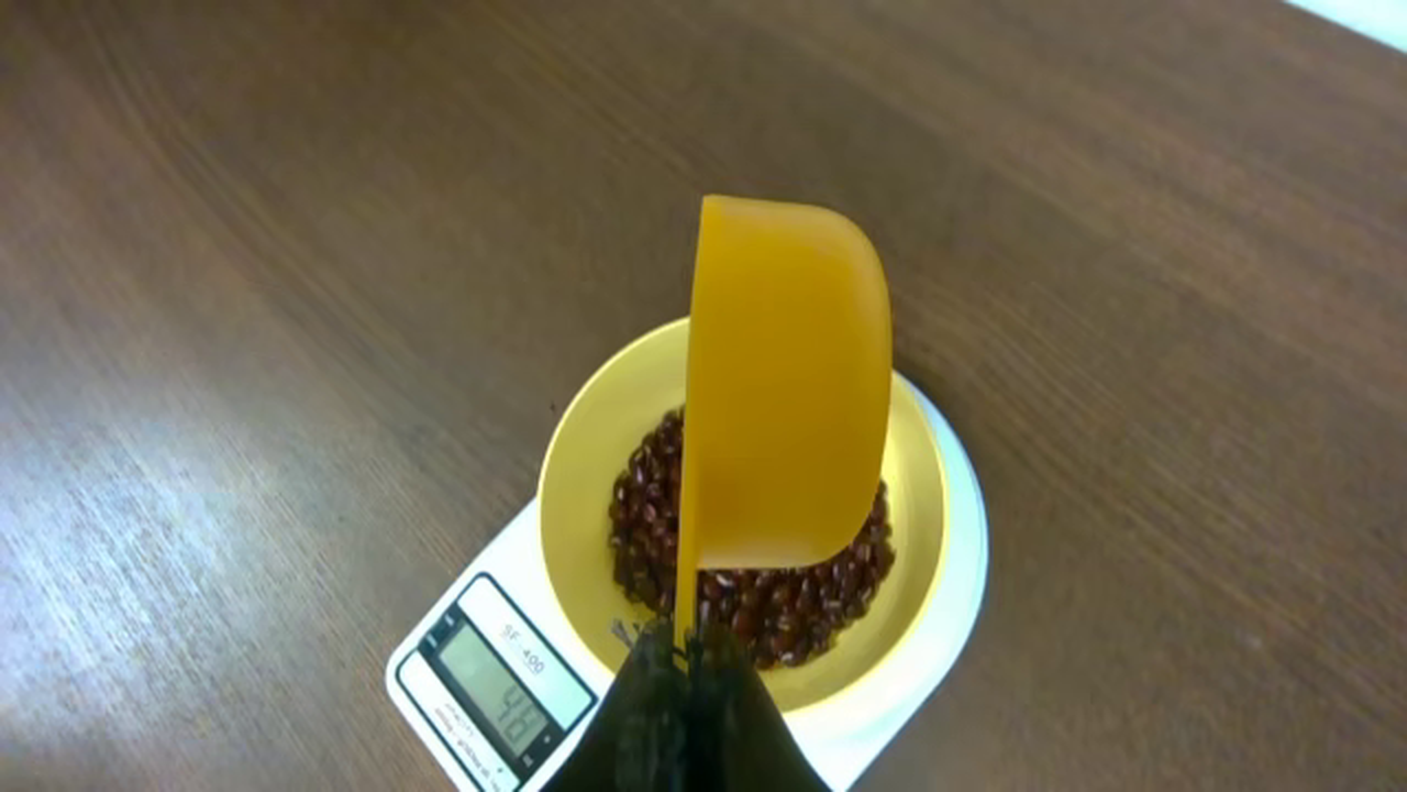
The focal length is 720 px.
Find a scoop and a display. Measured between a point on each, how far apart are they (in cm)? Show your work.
Scoop: at (788, 315), depth: about 10.8 cm
Display: at (486, 680), depth: about 26.6 cm
Difference in the image plane: about 15.1 cm
Depth difference = 26.6 - 10.8 = 15.8 cm
Distance = sqrt(difference in the image plane^2 + depth difference^2) = sqrt(15.1^2 + 15.8^2) = 21.9 cm
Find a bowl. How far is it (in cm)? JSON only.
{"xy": [632, 392], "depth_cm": 24.0}
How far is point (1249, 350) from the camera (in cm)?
27.8
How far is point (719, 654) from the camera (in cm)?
8.1
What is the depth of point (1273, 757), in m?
0.23
